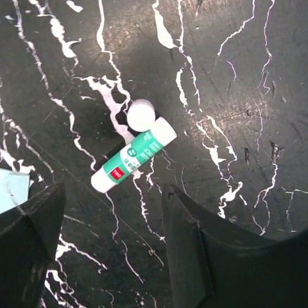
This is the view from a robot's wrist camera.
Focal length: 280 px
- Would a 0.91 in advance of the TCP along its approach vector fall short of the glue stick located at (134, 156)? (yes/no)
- yes
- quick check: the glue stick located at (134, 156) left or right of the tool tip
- Looks like right.
